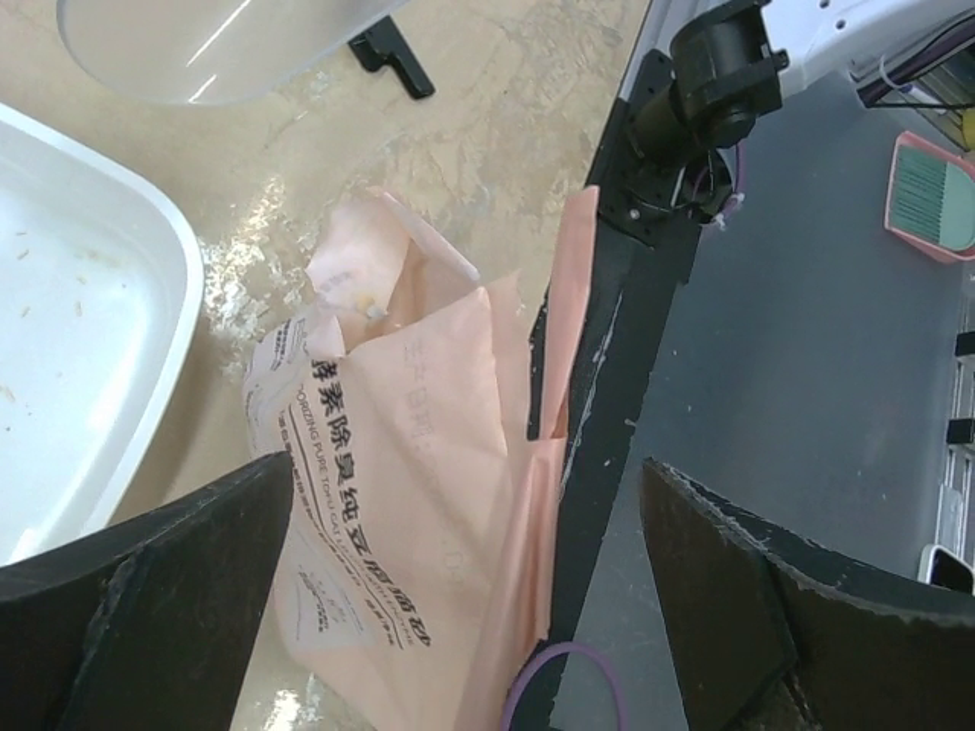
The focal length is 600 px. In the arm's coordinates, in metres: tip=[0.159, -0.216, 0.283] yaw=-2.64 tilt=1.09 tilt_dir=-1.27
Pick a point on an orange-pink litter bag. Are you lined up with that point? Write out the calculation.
Orange-pink litter bag: at (390, 387)
Going straight down, the gripper lands at: (429, 473)
Error right in the image ≈ -0.010 m
Error up in the image ≈ 0.028 m
Image right, in the arm's axes = (cos(yaw), sin(yaw)) = (cos(-2.64), sin(-2.64)) = (-0.877, -0.481)
Image up, in the arm's axes = (-sin(yaw), cos(yaw)) = (0.481, -0.877)
Move = error right × image right + error up × image up = -0.010 × (-0.877, -0.481) + 0.028 × (0.481, -0.877) = (0.022, -0.020) m
Target = tip + move = (0.159, -0.216) + (0.022, -0.020) = (0.181, -0.236) m
Length of the move = √(0.022² + (-0.020)²) = 0.030 m
Lined up (within 0.02 m)? 0.030 ≥ 0.02, so no
